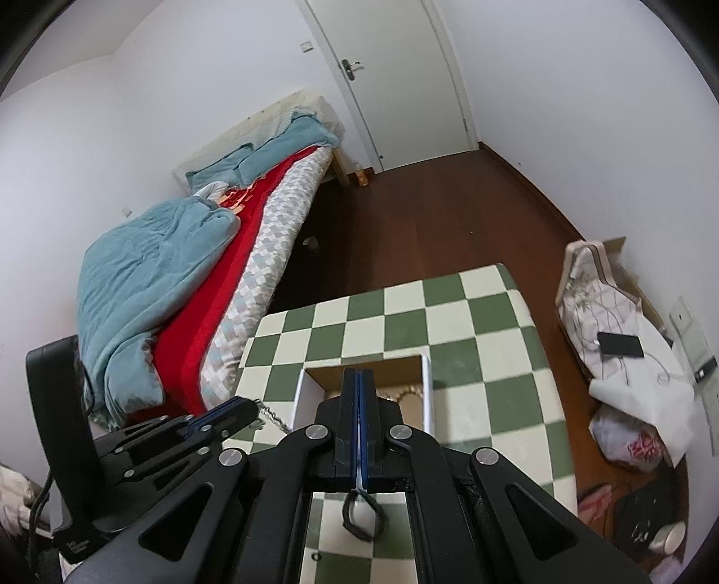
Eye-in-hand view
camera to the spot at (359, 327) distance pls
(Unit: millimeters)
502 millimetres
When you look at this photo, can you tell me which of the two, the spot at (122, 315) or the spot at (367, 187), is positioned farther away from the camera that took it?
the spot at (367, 187)
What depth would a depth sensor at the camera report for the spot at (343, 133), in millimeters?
1889 millimetres
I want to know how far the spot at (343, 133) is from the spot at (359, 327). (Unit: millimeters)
1973 millimetres
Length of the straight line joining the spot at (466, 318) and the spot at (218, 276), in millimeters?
710 millimetres
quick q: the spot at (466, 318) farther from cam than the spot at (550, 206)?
no
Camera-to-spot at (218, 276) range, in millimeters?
776 millimetres
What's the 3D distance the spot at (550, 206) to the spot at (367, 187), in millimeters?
1359 millimetres
